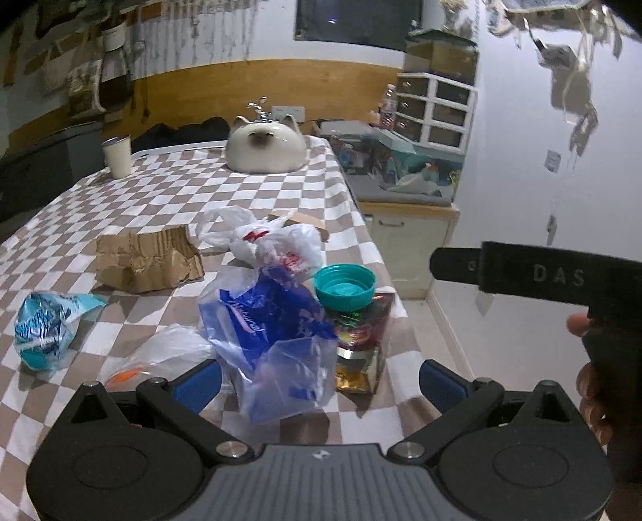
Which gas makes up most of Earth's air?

Nitrogen

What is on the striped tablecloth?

The tablecloth is checkered, not striped.

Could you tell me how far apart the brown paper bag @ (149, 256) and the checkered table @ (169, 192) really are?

I get 291 mm.

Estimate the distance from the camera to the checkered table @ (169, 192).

The checkered table @ (169, 192) sits about 484 mm away.

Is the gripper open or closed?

Open

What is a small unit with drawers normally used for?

It is used for storing and organizing small items.

